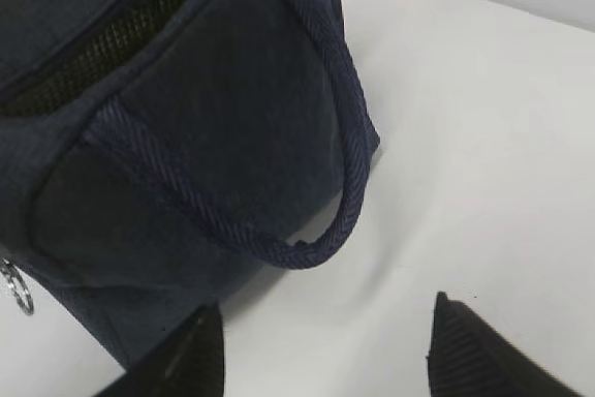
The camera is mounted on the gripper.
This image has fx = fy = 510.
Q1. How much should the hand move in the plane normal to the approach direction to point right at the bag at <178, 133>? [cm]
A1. Left by 5.8cm / up by 2.4cm.

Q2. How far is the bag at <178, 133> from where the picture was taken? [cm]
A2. 20.3cm.

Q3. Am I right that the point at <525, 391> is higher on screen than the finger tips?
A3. No.

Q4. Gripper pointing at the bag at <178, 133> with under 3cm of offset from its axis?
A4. No.

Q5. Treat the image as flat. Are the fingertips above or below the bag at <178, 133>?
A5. Below.

